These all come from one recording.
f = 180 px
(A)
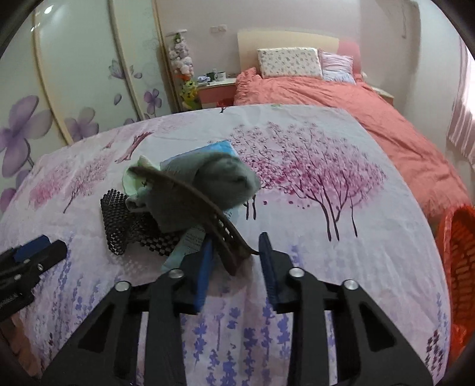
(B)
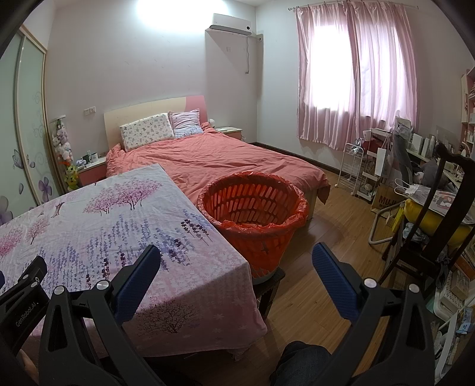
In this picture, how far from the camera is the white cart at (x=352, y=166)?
From the look of it, the white cart at (x=352, y=166) is 2.043 meters from the camera.
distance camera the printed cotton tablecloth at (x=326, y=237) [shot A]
The printed cotton tablecloth at (x=326, y=237) has a depth from the camera of 0.141 meters.
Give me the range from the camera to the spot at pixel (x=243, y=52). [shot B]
The spot at pixel (x=243, y=52) lies at roughly 2.504 meters from the camera.
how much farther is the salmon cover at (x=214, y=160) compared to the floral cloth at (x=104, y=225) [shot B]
Along the optical axis, the salmon cover at (x=214, y=160) is offset behind the floral cloth at (x=104, y=225) by 1.119 meters.
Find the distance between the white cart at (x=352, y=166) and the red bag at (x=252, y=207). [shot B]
The white cart at (x=352, y=166) and the red bag at (x=252, y=207) sit about 2.068 meters from each other.
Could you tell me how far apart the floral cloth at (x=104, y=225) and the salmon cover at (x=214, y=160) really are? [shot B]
As the crow flies, the floral cloth at (x=104, y=225) to the salmon cover at (x=214, y=160) is 1.175 meters.
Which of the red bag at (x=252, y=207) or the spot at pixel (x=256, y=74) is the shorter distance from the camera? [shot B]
Out of the red bag at (x=252, y=207) and the spot at pixel (x=256, y=74), closest to the camera is the red bag at (x=252, y=207).
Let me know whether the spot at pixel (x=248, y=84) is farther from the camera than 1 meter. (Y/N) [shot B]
Y
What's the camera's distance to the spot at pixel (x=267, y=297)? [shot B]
The estimated depth of the spot at pixel (x=267, y=297) from the camera is 0.633 meters.
